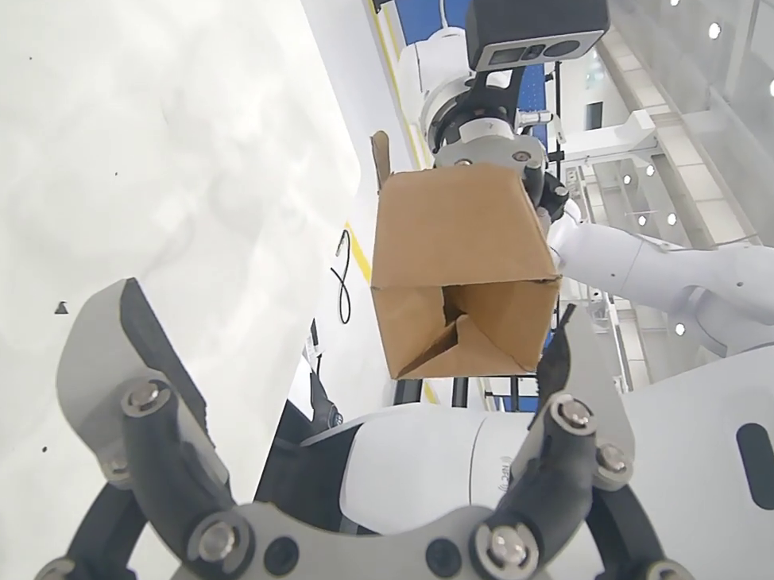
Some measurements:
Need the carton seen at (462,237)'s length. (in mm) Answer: 124
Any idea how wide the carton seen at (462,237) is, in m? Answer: 0.079
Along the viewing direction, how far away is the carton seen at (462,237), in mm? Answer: 183
